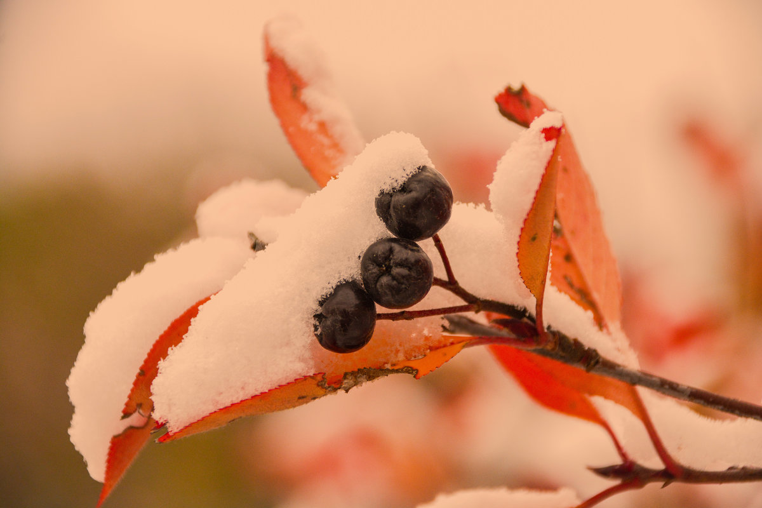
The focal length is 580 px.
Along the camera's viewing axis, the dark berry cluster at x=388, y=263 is 6 centimeters out.
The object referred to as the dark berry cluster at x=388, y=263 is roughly 2 centimeters long.
